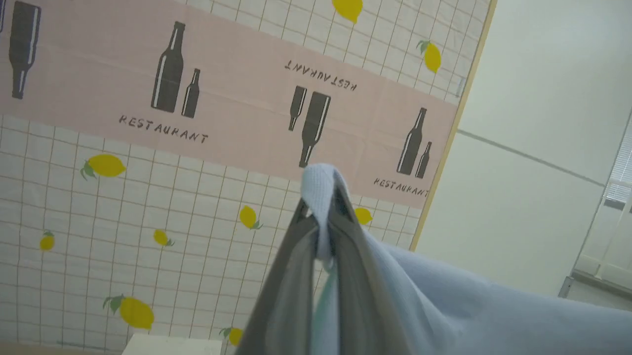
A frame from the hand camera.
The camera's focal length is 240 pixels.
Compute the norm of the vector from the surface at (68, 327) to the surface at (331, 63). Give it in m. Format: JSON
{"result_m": 0.898}
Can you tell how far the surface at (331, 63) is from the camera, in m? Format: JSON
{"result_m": 0.553}
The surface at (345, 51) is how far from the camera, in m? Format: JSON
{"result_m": 0.556}
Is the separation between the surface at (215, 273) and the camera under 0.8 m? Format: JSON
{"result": true}
